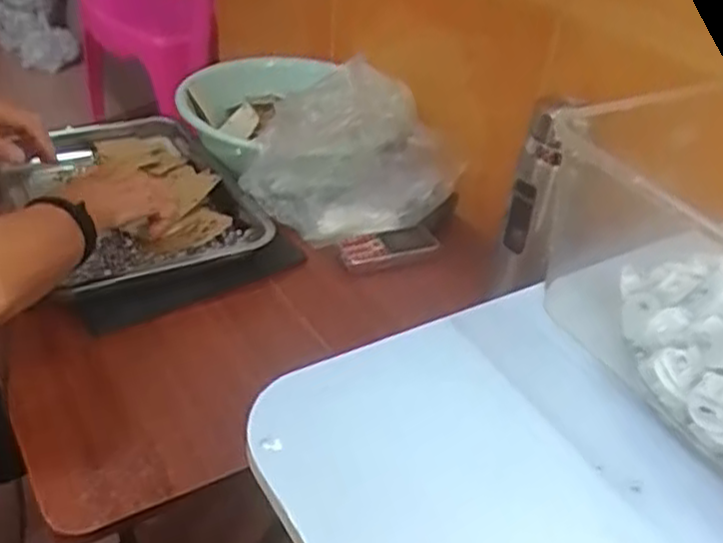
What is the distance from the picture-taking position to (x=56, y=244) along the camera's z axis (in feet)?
1.872

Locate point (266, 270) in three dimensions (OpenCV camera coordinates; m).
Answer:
(-0.110, -0.002, 0.854)

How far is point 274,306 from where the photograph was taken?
31.83 inches

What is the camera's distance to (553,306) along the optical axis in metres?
0.523

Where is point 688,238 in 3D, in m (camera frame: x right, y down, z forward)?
(0.270, -0.028, 0.614)

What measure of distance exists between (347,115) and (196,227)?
225mm

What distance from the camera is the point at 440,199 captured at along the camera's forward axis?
36.53 inches

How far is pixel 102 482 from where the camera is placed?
598 mm

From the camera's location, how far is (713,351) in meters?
0.426

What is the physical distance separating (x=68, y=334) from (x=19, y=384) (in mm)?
63

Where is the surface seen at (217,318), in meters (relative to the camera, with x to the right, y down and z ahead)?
(-0.152, 0.050, 0.782)

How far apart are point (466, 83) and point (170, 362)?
609 mm

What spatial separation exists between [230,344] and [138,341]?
0.092 m

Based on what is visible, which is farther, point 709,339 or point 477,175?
point 477,175

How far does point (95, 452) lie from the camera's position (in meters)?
0.712

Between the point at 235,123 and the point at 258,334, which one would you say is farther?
the point at 235,123

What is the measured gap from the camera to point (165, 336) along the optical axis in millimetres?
760

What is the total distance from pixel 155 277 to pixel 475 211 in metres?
0.508

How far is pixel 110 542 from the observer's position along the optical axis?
1.080 meters

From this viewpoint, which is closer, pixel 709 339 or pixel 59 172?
pixel 709 339

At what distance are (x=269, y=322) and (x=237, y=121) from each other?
0.409 m

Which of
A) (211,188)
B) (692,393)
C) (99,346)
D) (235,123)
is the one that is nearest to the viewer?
(692,393)

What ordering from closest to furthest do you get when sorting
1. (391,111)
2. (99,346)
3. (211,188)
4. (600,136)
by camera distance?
(600,136)
(99,346)
(391,111)
(211,188)
